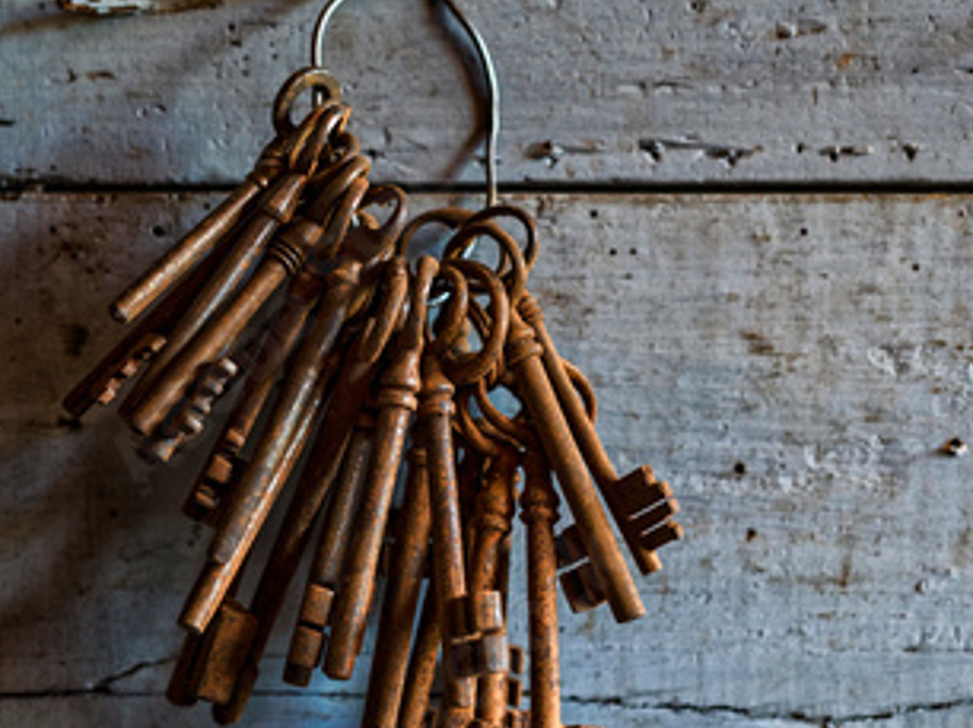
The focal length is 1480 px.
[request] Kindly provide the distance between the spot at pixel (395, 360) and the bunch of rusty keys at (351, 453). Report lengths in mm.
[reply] Looks like 28 mm.
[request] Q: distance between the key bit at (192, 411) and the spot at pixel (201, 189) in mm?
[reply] My estimate is 87 mm.
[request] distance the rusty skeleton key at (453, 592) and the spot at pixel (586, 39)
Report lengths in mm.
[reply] The distance is about 170 mm.
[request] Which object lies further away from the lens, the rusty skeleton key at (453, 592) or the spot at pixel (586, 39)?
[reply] The spot at pixel (586, 39) is further.
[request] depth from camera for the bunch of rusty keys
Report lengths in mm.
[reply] About 374 mm.
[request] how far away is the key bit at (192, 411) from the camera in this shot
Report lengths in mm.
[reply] It's 355 mm away.
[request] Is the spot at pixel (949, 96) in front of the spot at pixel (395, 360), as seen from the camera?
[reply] no
